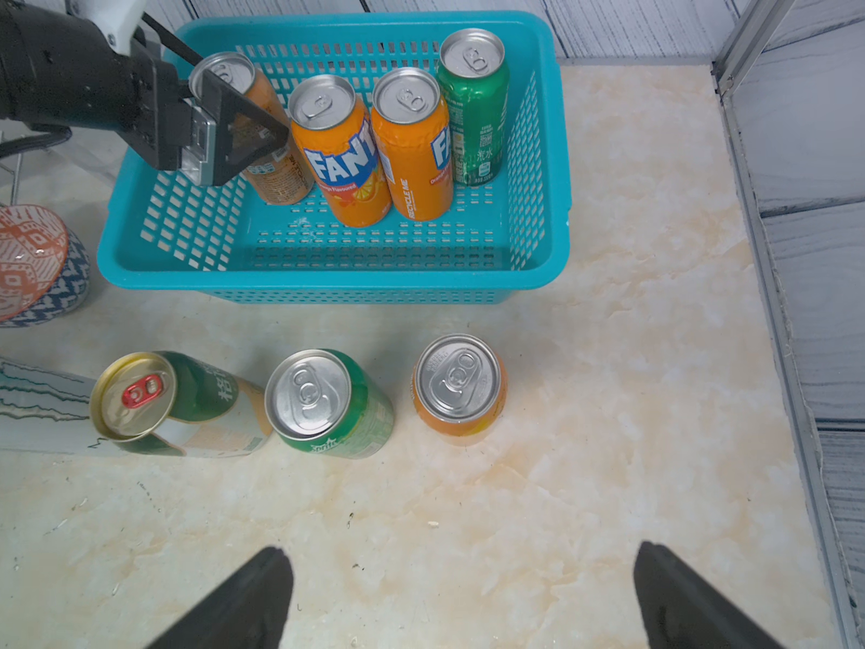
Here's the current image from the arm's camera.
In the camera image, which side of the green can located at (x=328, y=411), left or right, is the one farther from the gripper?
left
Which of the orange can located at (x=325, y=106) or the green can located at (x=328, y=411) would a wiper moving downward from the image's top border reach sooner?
the orange can
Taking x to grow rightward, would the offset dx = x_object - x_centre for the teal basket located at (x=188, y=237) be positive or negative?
negative
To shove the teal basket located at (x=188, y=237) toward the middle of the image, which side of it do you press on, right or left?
left
